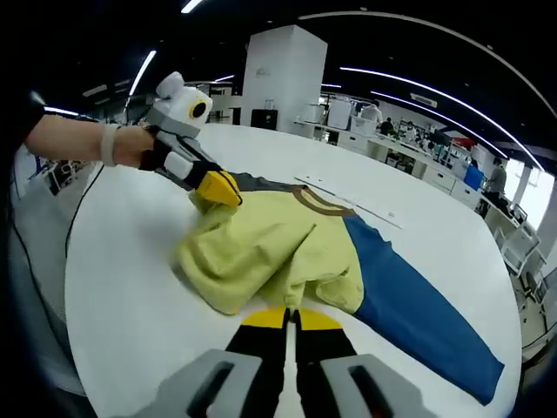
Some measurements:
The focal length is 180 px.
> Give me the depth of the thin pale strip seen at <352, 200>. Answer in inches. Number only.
15.7
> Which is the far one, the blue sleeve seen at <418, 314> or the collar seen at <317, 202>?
collar
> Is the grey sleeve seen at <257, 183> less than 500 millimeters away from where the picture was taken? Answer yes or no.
yes
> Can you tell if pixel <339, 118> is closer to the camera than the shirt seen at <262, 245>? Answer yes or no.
no
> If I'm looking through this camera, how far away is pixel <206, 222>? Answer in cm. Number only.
20.7
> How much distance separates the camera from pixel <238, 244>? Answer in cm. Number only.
18.6
